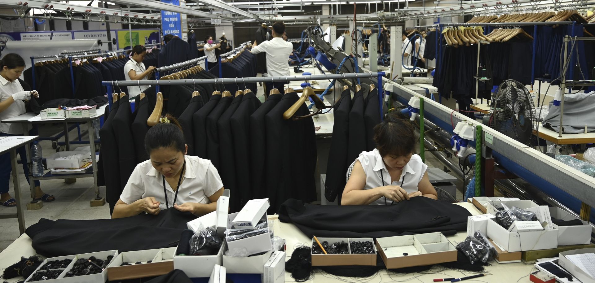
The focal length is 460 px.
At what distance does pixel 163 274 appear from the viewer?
4.89 feet

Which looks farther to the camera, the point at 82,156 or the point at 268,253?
the point at 82,156

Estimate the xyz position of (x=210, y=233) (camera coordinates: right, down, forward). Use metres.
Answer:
(-0.29, 0.31, 1.52)

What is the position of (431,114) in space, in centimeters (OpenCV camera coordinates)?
(100, -20, 340)

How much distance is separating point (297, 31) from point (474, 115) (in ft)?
47.3

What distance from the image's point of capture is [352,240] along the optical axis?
5.61 feet

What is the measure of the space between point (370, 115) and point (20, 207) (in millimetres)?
2880

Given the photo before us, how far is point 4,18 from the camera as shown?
36.1 feet

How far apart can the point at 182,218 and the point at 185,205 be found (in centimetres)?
5

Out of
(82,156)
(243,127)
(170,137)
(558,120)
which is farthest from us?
(82,156)

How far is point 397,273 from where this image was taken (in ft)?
5.20

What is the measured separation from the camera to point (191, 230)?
1.60 meters

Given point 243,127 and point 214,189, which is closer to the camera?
point 214,189

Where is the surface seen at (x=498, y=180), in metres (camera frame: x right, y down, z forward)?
(1.18, 0.23, 2.69)

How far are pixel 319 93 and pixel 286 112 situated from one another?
10.3 ft

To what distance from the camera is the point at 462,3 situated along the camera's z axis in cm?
789

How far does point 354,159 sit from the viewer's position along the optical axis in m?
2.71

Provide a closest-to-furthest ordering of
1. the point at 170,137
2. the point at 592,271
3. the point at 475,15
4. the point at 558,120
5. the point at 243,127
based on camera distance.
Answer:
the point at 592,271 < the point at 170,137 < the point at 243,127 < the point at 558,120 < the point at 475,15

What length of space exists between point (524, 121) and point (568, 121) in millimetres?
1244

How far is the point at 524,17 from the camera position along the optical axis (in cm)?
589

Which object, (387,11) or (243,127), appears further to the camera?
(387,11)

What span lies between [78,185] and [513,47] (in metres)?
5.33

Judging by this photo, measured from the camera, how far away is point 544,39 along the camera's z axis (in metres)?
5.26
